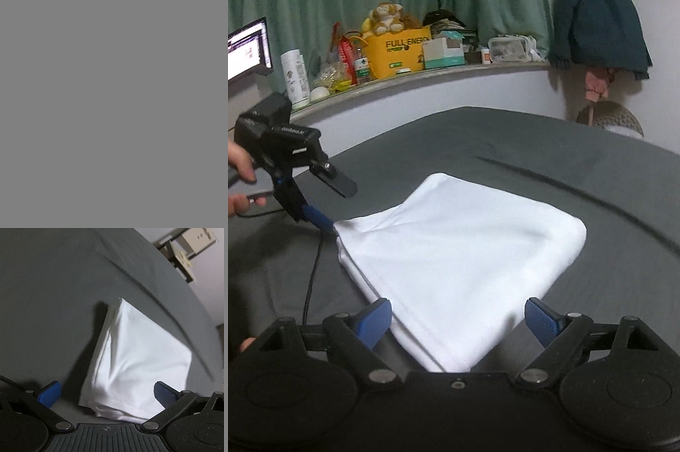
Q1. For the log: distance between the point at 148,342 and the pale chair at 187,251 in mm?
A1. 1822 millimetres

Q2. Estimate the distance between the camera and the pale chair at 187,251. In mm, please.
A2. 1446 millimetres

Q3. I need to know if the point at 132,358 is closer than 600 millimetres to the camera.
A3. Yes

Q4. As seen in the photo, which lies farther from the camera: the point at 101,338 or the point at 150,287?
A4. The point at 150,287

Q5. From this vantage point, how far off is the point at 51,270 in mm?
A5. 209 millimetres

Q6. I'm checking: the point at 118,331 further than 500 millimetres from the camera?
A6. No

Q7. How far away from the viewer does the point at 49,349 sit in mm?
A7. 176 millimetres

Q8. What's the z-distance of the point at 148,342 from the camera in mm?
A8. 253 millimetres

